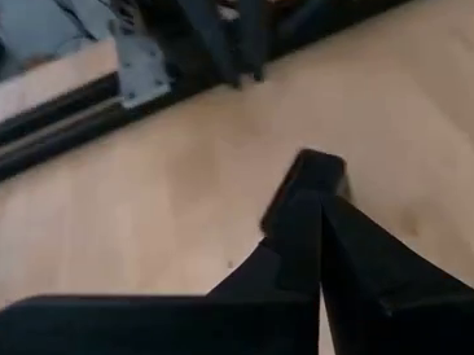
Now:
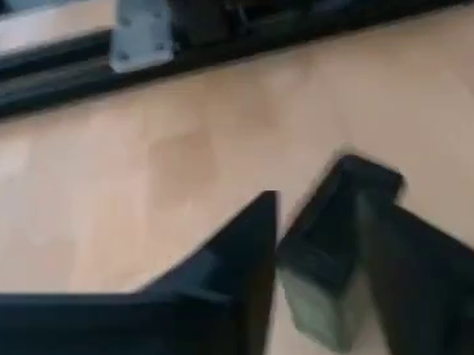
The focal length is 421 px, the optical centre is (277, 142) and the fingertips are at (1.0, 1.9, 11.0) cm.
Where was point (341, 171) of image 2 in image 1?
[302, 161]
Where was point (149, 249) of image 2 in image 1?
[180, 245]
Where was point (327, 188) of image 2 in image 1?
[292, 174]
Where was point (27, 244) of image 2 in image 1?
[87, 254]
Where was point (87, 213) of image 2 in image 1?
[127, 225]
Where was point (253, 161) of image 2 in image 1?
[245, 163]
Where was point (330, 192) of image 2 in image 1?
[295, 176]
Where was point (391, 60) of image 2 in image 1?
[348, 63]
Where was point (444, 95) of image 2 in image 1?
[392, 87]
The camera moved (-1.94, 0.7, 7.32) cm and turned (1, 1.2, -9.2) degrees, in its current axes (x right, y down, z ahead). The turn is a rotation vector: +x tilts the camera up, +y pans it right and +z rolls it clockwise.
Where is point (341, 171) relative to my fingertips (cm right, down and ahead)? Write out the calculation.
Match in image 1: (302, 161)
Lens distortion: small
Corrected for the turn = (302, 161) rotated by (-1, -1.2, 9.2) degrees = (289, 171)
Shift in x = 289 − 341 = -52 px
Pixels from centre = 289 − 277 = 12 px
Depth = (focal length × move right − pixels from centre × move ahead) ÷ shift = (421 × (-1.94) − 12 × 7.32) ÷ (-52) = (-816.74 − 87.84) ÷ (-52) = -904.58 ÷ (-52) = 17.4 cm
Right of the camera = (x − centre x) × depth ÷ focal length = (341 − 277) × 17.4 ÷ 421 = 2.6 cm
Down from the camera = (y − centre y) × depth ÷ focal length = (171 − 142) × 17.4 ÷ 421 = 1.2 cm
Offset = (right, down, depth) − fingertips = (2.6, 1.2, 17.4) − (1.0, 1.9, 11.0) = (1.6, -0.7, 6.4) cm
Between the fingers? no
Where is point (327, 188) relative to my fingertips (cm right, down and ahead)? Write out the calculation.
Match in image 1: (292, 174)
Lens distortion: small
Corrected for the turn = (292, 174) rotated by (-1, -1.2, 9.2) degrees = (277, 183)
Shift in x = 277 − 327 = -50 px
Pixels from centre = 277 − 277 = 0 px
Depth = (focal length × move right − pixels from centre × move ahead) ÷ shift = (421 × (-1.94) − 0 × 7.32) ÷ (-50) = (-816.74 − 0) ÷ (-50) = -816.74 ÷ (-50) = 16.3 cm
Right of the camera = (x − centre x) × depth ÷ focal length = (327 − 277) × 16.3 ÷ 421 = 1.9 cm
Down from the camera = (y − centre y) × depth ÷ focal length = (188 − 142) × 16.3 ÷ 421 = 1.8 cm
Offset = (right, down, depth) − fingertips = (1.9, 1.8, 16.3) − (1.0, 1.9, 11.0) = (0.9, -0.1, 5.3) cm
Between the fingers? no
